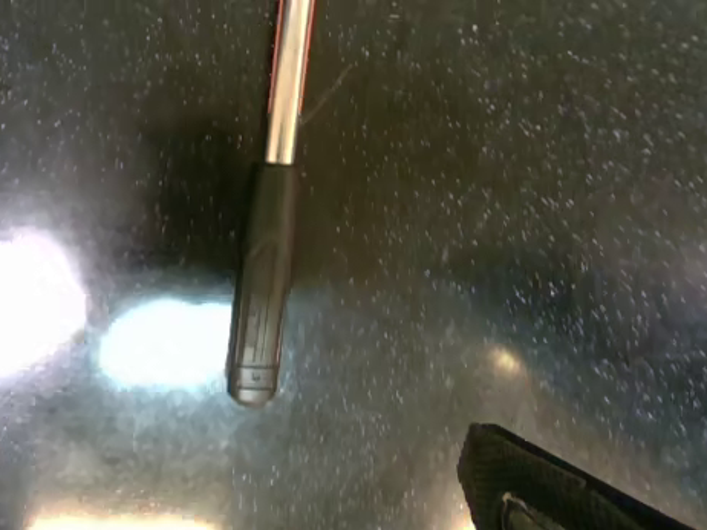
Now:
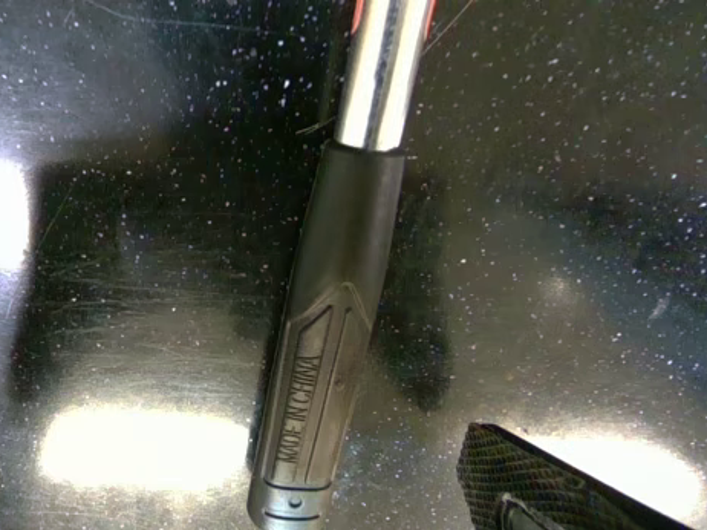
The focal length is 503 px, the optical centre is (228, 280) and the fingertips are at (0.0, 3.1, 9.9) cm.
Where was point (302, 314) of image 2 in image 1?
[251, 254]
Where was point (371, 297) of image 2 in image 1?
[285, 244]
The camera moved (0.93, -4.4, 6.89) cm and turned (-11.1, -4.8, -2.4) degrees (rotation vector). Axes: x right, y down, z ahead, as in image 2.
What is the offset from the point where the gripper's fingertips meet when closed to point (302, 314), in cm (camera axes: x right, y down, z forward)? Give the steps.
Match in image 1: (251, 254)
Lens distortion: small
Without the rotation = (251, 254) rotated by (11.1, 4.8, 2.4) degrees = (298, 155)
Disparity in y = 155 - 314 = -159 px
Pixels from centre = 155 - 280 = -125 px
Depth = (focal length * move down - pixels from centre * move ahead) / disparity = (503 * (-4.4) - (-125) * 6.89) / (-159) = (-2213.2 - (-861.25)) / (-159) = -1351.95 / (-159) = 8.5 cm
Right of the camera = (x - centre x) * depth / focal length = (302 - 228) * 8.5 / 503 = 1.3 cm
Down from the camera = (y - centre y) * depth / focal length = (314 - 280) * 8.5 / 503 = 0.6 cm
Offset = (right, down, depth) - fingertips = (1.3, 0.6, 8.5) - (0.0, 3.1, 9.9) = (1.3, -2.5, -1.4) cm
Would closing now pinch that exact spot? no
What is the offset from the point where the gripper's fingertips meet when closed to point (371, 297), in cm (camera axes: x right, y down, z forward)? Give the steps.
Match in image 1: (285, 244)
Lens distortion: small
Without the rotation = (285, 244) rotated by (11.1, 4.8, 2.4) degrees = (335, 146)
Disparity in y = 146 - 297 = -151 px
Pixels from centre = 146 - 280 = -134 px
Depth = (focal length * move down - pixels from centre * move ahead) / disparity = (503 * (-4.4) - (-134) * 6.89) / (-151) = (-2213.2 - (-923.26)) / (-151) = -1289.94 / (-151) = 8.5 cm
Right of the camera = (x - centre x) * depth / focal length = (371 - 228) * 8.5 / 503 = 2.4 cm
Down from the camera = (y - centre y) * depth / focal length = (297 - 280) * 8.5 / 503 = 0.3 cm
Offset = (right, down, depth) - fingertips = (2.4, 0.3, 8.5) - (0.0, 3.1, 9.9) = (2.4, -2.8, -1.4) cm
Would closing now pinch that exact spot? no
